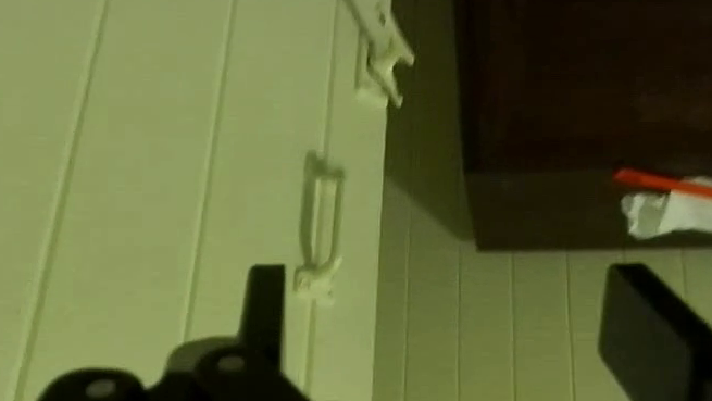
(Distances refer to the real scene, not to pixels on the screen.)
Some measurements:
### What is the Euclidean distance between the point at x=669, y=126 and the point at x=699, y=289? Tell me briefly.
Straight line: 34.4 cm.

### Say the depth of the point at x=503, y=170. Tell me briefly.
Approximately 99.2 cm.

### I want to know how far the point at x=481, y=72 is from the camera. Answer in a sentence.
The camera is 95.5 cm from the point at x=481, y=72.

### Could you estimate how far the point at x=621, y=240 is from the camera? Tell me briefly.
116.1 cm or so.

### What depth does the camera see the point at x=669, y=126 at? Answer in a sentence.
Its depth is about 94.1 cm.

### distance camera the point at x=704, y=274
Tell me briefly.
Roughly 118.4 cm.

### Please report the distance between the lens and the point at x=699, y=289. Tell me briefly.
Close to 117.6 cm.

